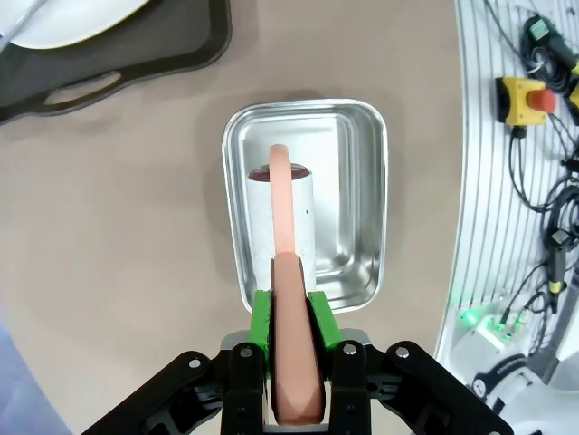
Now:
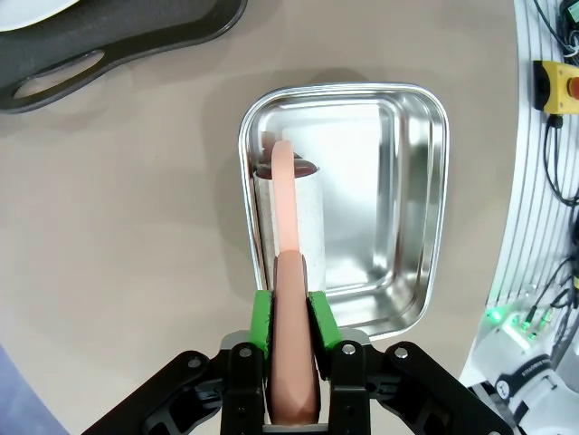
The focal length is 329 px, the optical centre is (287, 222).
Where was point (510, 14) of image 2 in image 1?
[456, 36]
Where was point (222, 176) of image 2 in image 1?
[210, 175]
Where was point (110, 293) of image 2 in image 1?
[113, 275]
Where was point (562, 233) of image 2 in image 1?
[533, 238]
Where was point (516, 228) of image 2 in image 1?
[484, 234]
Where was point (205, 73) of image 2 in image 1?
[199, 93]
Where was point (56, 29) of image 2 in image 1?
[80, 51]
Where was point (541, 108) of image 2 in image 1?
[503, 120]
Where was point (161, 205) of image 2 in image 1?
[161, 198]
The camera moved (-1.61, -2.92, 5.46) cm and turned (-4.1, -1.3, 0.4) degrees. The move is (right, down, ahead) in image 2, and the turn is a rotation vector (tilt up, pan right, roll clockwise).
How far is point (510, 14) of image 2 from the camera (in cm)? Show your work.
Same point in image 1: (456, 36)
Lens distortion: too large to triangulate
Estimated depth ≈ 19.7 cm
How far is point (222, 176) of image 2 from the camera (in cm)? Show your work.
Same point in image 1: (210, 175)
Lens distortion: small
Without the rotation = (210, 175) rotated by (4.1, 1.3, -0.4) degrees = (216, 152)
Disparity in y = 152 - 176 = -24 px
Pixels from centre = 152 - 222 = -70 px
Depth = (focal length × move down - pixels from centre × move ahead) / disparity = (329 × (-2.92) - (-70) × 5.46) / (-24) = (-960.68 - (-382.2)) / (-24) = -578.48 / (-24) = 24.1 cm
